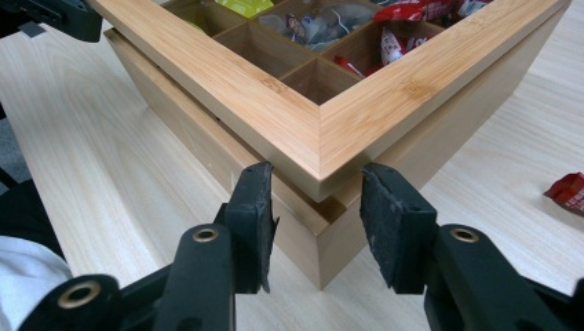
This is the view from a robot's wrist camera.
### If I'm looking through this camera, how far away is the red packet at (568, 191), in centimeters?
17.5 cm

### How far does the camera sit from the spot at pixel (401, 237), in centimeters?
7.1 cm

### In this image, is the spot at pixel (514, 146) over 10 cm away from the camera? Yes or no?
yes

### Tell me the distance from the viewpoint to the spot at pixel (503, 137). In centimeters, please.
22.1 cm

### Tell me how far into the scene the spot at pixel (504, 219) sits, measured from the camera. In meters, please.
0.183 m

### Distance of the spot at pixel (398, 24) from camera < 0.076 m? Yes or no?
no

